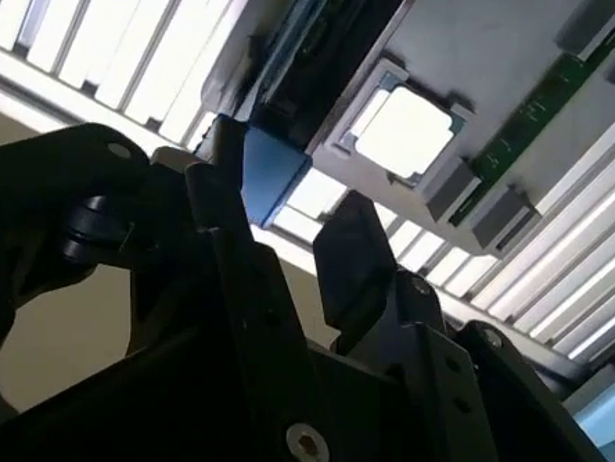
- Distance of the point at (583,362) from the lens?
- Roughly 16.5 in.
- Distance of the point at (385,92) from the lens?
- Roughly 11.5 in.
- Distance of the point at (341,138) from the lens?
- Roughly 12.1 in.
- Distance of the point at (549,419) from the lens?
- Roughly 3.9 in.
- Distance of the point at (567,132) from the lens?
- Roughly 12.2 in.
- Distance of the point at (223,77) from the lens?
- Roughly 11.5 in.
